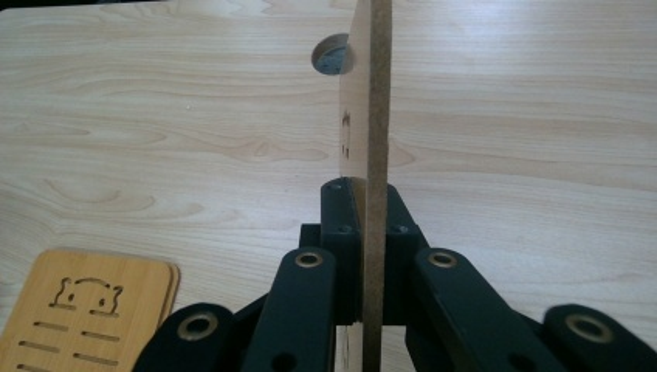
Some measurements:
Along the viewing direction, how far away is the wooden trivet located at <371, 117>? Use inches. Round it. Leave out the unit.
3
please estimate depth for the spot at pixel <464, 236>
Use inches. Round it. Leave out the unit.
9
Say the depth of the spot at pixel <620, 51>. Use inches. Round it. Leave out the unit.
10
